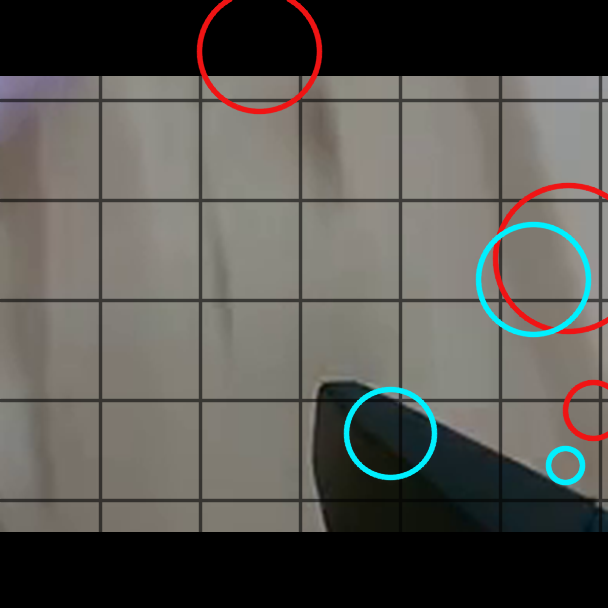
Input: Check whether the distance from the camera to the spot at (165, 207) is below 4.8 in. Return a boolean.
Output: false
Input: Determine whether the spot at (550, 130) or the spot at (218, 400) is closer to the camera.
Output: spot at (218, 400)
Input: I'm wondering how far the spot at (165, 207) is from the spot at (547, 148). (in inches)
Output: 3
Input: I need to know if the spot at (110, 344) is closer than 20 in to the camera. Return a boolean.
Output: true
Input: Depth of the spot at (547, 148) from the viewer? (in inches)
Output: 9
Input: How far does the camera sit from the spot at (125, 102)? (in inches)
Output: 8
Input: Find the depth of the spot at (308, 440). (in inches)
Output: 8
